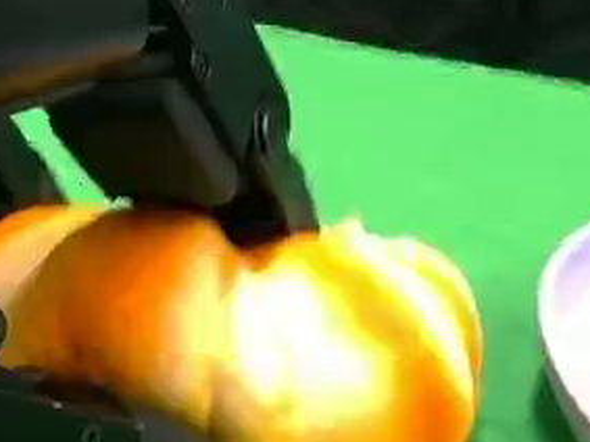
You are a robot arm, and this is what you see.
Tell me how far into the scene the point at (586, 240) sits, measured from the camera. It's about 24.0 centimeters away.
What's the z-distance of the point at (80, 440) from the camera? It's roughly 10.4 centimeters from the lens.
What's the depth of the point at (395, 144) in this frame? Estimated at 38.4 centimeters.
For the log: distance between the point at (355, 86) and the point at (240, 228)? Just about 34.5 centimeters.
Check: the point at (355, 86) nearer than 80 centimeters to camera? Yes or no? yes
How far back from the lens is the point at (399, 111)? The camera is 43.9 centimeters from the point at (399, 111).
